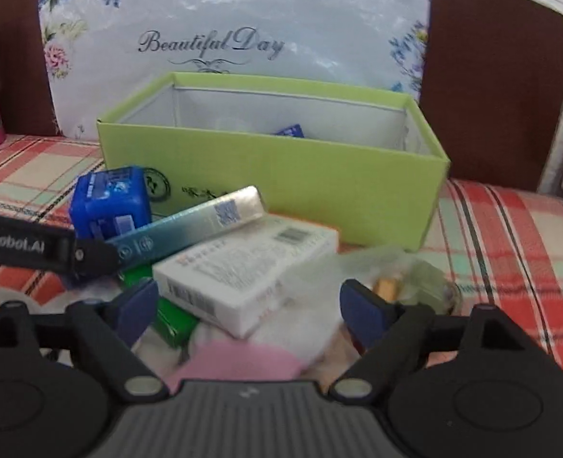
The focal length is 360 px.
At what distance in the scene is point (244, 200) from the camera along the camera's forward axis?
0.774 feet

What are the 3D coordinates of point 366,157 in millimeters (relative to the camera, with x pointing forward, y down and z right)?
(242, -49, 60)

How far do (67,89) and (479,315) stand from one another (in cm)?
51.6

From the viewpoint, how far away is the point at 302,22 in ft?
1.087

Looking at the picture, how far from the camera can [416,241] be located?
284mm

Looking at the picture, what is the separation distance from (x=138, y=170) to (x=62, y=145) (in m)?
0.249

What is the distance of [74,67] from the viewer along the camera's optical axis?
38.0 cm

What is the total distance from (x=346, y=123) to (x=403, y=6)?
14.8 cm

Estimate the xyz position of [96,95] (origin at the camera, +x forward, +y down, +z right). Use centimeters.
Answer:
(40.5, -17.5, -24.4)

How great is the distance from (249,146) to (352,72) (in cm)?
18.3

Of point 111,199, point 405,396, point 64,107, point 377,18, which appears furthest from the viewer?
point 64,107

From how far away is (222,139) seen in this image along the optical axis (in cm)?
25.0

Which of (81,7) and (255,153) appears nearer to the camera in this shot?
(255,153)

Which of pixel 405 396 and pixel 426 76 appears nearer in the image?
pixel 405 396

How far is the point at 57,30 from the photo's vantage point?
34.7 centimetres

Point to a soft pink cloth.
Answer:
(242, 359)

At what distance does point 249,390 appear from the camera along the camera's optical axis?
5.9 centimetres

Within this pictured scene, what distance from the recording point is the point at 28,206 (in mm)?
301
